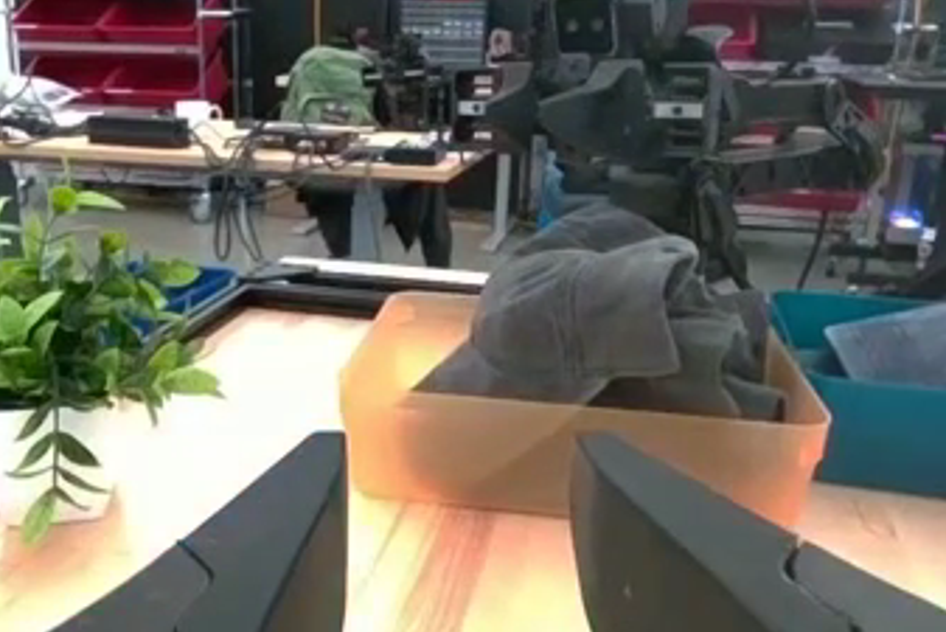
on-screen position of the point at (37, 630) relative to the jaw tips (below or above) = below
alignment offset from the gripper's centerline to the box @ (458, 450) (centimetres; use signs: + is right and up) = 3, -18
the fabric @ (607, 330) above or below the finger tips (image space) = above
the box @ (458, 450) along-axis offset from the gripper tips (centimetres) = 34
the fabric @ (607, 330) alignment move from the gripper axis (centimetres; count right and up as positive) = 10, -10
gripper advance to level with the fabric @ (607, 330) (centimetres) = 33
